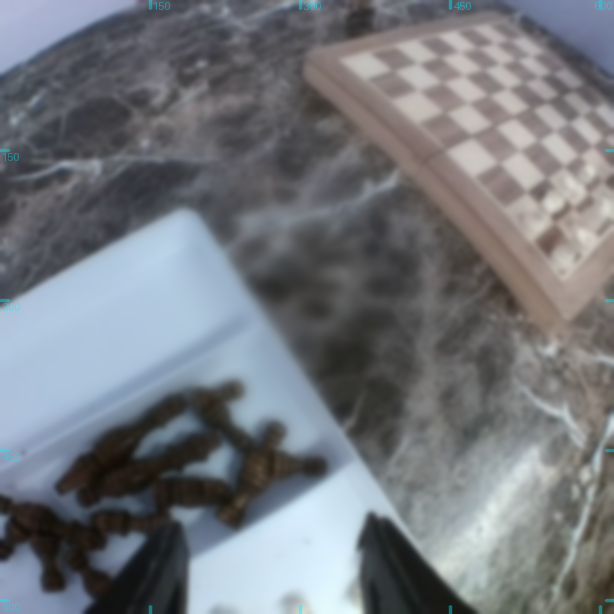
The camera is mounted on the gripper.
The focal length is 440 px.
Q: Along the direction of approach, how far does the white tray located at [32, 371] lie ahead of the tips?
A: 0.135 m
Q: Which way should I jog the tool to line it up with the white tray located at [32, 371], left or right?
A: Left
